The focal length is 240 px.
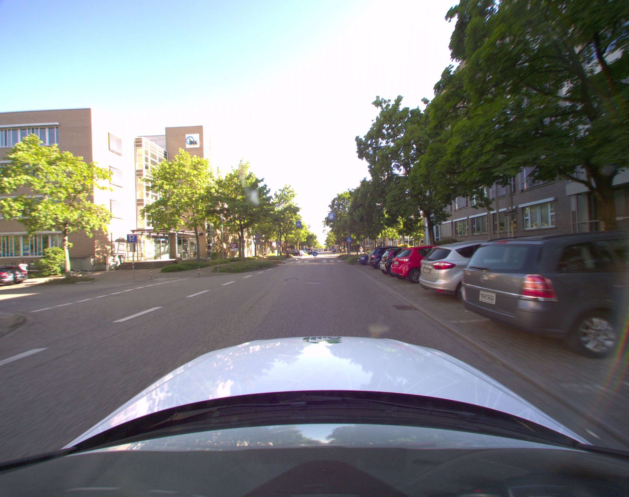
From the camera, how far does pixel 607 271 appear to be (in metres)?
3.16

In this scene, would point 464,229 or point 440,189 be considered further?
point 464,229

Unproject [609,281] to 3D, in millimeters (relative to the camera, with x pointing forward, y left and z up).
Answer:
(3078, -3808, -443)

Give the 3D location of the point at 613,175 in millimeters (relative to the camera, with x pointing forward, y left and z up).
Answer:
(7709, -9649, 2316)

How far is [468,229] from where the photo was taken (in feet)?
99.6

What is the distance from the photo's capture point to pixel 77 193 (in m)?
17.3

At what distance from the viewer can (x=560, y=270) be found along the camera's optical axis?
3.11 metres

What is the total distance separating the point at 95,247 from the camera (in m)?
24.2

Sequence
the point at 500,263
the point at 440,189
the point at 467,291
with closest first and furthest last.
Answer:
1. the point at 500,263
2. the point at 467,291
3. the point at 440,189

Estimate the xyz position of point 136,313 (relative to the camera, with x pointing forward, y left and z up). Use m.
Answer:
(6.40, 4.95, -1.79)

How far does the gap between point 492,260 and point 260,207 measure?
18218 mm

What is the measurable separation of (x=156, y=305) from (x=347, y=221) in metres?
24.7

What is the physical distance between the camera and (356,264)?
75.3ft

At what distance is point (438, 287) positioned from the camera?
6.26m

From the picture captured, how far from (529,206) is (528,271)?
2433 cm

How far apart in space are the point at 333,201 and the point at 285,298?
39711 millimetres

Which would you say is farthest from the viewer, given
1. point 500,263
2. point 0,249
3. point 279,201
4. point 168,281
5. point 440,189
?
point 279,201

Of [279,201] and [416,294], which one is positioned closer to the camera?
[416,294]

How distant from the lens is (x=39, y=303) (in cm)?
925

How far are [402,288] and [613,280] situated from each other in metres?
5.72

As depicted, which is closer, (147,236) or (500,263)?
(500,263)

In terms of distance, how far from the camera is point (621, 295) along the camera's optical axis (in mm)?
3039

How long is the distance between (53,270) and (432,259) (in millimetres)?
29596
